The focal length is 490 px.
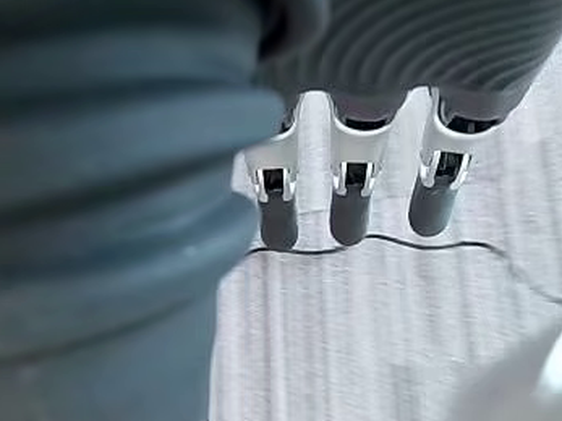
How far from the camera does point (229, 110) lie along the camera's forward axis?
0.06 meters

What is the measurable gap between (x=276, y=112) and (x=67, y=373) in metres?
0.04

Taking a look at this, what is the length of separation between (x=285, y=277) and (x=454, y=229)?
225 mm

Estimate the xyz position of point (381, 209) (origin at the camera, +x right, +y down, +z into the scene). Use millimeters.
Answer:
(130, 0, 628)

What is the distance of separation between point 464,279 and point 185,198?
550 millimetres

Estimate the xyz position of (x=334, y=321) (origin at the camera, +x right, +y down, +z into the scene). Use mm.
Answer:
(68, 140, 602)

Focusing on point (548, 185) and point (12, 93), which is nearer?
point (12, 93)

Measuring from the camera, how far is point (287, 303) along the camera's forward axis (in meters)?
0.64

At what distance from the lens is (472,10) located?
0.07 meters

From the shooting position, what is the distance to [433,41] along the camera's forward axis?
8.2 centimetres

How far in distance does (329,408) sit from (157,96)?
57.6cm

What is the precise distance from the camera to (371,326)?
58.0cm

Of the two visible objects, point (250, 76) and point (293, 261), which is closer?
point (250, 76)

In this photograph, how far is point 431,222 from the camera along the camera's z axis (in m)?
0.19

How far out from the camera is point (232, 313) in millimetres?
668

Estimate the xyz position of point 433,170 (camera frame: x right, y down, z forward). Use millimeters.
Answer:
(52, -13, 168)

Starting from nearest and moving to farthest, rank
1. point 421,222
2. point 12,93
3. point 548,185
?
point 12,93, point 421,222, point 548,185

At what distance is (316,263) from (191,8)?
1.964 feet

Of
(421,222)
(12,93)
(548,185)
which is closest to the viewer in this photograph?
(12,93)

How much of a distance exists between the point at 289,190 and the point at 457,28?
0.280 ft

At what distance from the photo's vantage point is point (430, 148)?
16.0 cm

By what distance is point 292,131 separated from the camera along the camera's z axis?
5.59 inches

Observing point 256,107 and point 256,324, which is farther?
point 256,324
